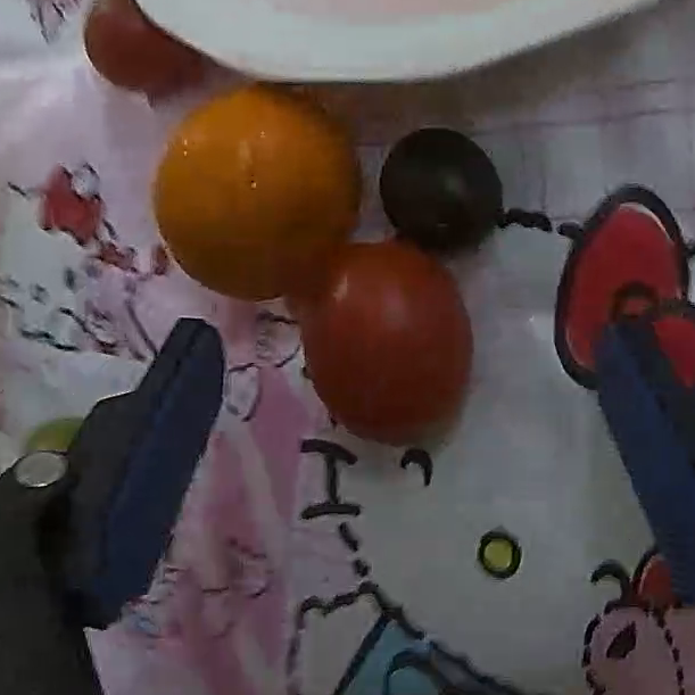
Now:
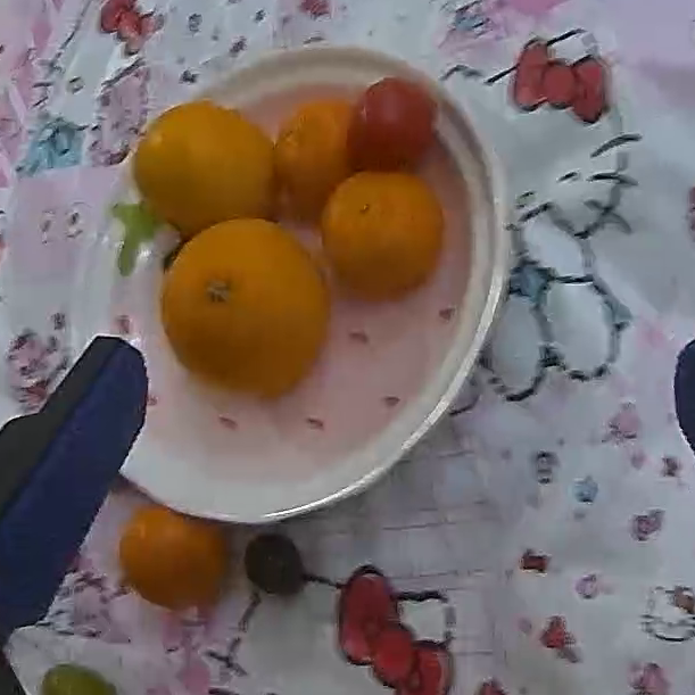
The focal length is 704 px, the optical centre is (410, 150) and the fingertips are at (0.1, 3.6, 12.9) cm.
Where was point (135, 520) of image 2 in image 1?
[186, 128]
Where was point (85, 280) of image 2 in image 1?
out of view
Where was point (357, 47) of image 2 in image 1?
out of view
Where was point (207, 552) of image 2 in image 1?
[314, 182]
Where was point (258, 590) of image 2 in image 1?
[408, 249]
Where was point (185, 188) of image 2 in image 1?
out of view
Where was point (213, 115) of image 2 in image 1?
out of view
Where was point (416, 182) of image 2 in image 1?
out of view
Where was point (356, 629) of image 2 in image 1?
[601, 314]
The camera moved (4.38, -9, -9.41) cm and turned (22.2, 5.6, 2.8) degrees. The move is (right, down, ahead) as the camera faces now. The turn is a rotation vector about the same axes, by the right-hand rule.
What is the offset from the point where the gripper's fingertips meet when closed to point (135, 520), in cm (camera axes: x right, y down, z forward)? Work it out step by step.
Same point in image 1: (186, 128)
Lens distortion: too large to triangulate
Depth ≈ 22.1 cm
Right of the camera ≈ -10.2 cm
Down from the camera ≈ 13.7 cm
From the fingertips = (right, down, depth) − fingertips = (-10.2, 13.7, 22.1) − (0.1, 3.6, 12.9) = (-10.3, 10.1, 9.2) cm
Between the fingers? no
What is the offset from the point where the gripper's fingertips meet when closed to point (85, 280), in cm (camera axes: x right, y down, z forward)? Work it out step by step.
Same point in image 1: out of view, so can't triangulate
Depth ≈ 29.1 cm
Right of the camera ≈ -14.7 cm
Down from the camera ≈ 5.9 cm
From the fingertips = (right, down, depth) − fingertips = (-14.7, 5.9, 29.1) − (0.1, 3.6, 12.9) = (-14.8, 2.3, 16.2) cm
Between the fingers? no
